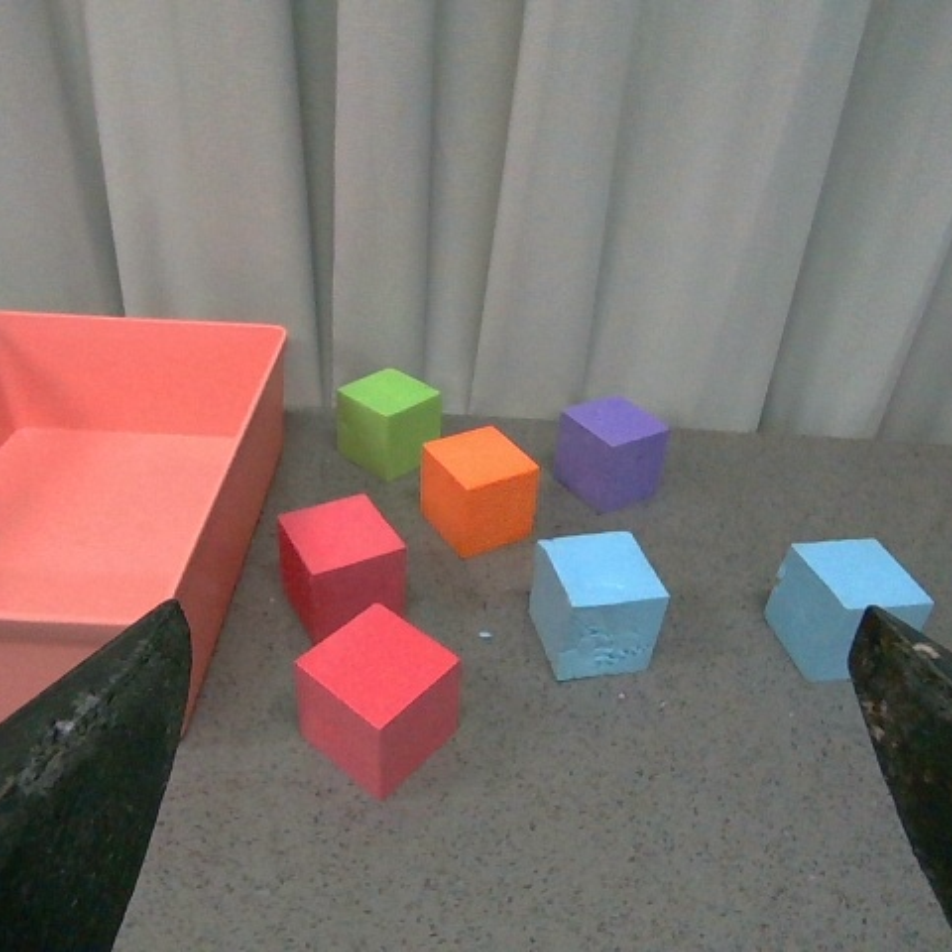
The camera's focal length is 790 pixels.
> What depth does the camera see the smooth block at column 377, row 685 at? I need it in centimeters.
About 37.8 cm
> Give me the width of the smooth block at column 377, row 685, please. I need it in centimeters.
About 8.0 cm
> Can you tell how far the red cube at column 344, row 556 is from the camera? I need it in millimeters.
About 456 mm
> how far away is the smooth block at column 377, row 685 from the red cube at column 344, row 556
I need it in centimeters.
About 9.9 cm
